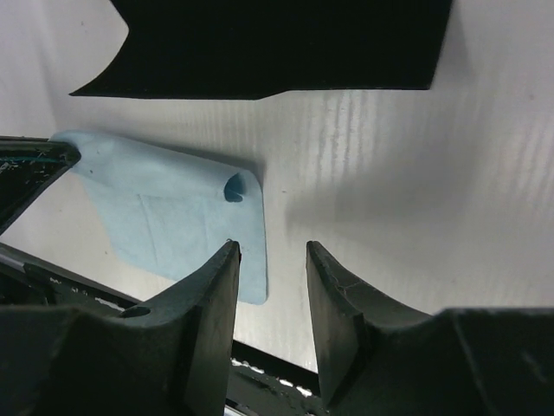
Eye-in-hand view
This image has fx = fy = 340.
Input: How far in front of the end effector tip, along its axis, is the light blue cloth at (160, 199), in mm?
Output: 57 mm
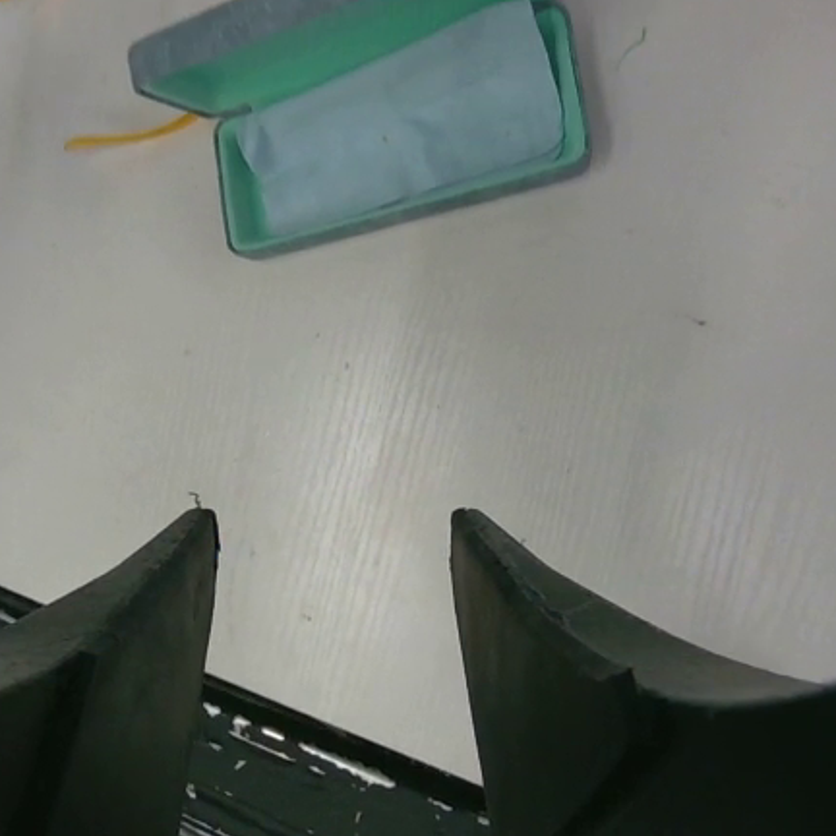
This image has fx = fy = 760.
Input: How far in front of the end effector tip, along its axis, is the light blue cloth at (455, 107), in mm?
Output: 225 mm
